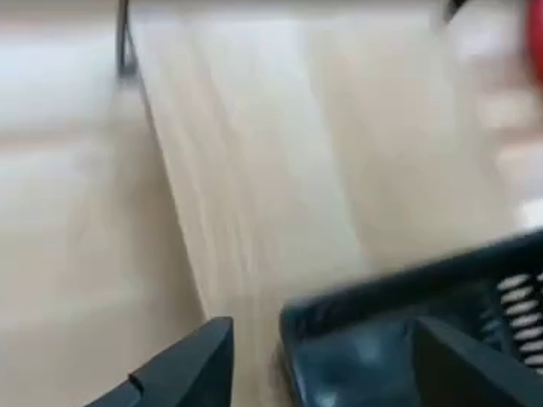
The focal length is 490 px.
Q1. I need to know whether the carried black slotted basket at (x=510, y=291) is less than 4.8 inches from the hand's fingertips. Write 1 for yes and 0 for no.
A1. 0

